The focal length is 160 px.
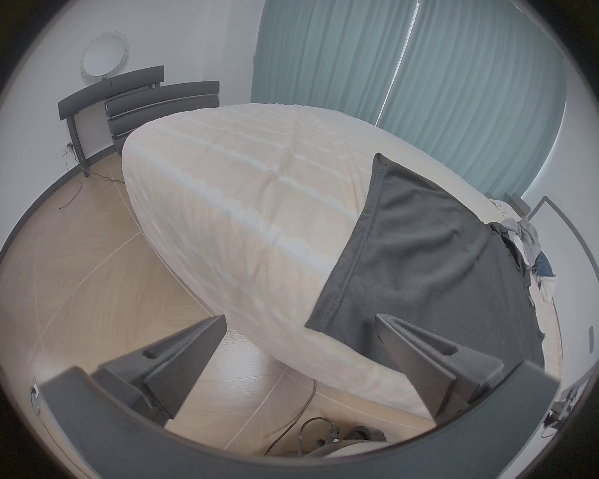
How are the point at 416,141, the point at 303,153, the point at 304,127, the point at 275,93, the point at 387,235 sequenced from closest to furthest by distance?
the point at 387,235
the point at 303,153
the point at 304,127
the point at 416,141
the point at 275,93

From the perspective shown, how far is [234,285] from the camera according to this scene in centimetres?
16.0

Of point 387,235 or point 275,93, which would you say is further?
point 275,93

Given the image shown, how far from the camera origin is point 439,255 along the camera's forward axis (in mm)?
160

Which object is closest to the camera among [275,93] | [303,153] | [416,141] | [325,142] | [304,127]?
[303,153]

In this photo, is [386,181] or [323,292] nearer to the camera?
[323,292]

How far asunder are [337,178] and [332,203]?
6.3cm

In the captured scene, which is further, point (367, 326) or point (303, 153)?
point (303, 153)

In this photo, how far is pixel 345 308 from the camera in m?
0.116

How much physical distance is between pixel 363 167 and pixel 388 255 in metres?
0.204

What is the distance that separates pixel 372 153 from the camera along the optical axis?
1.207 ft

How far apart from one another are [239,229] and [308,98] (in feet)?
6.809

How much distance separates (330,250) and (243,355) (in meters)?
0.433

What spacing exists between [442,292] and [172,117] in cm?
62.7

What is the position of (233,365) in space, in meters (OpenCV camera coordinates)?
(-0.179, 0.341, 0.352)

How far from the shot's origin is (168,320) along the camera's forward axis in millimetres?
374

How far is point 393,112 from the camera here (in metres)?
1.131

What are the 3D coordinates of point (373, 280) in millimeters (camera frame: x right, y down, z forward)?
(63, 34, 127)

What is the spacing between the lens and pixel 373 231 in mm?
157

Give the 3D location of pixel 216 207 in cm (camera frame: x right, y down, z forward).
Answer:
(-8.2, -3.2, 14.7)

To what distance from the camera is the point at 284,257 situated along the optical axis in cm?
12.9

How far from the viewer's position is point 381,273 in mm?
131

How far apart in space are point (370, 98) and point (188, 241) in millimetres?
1876
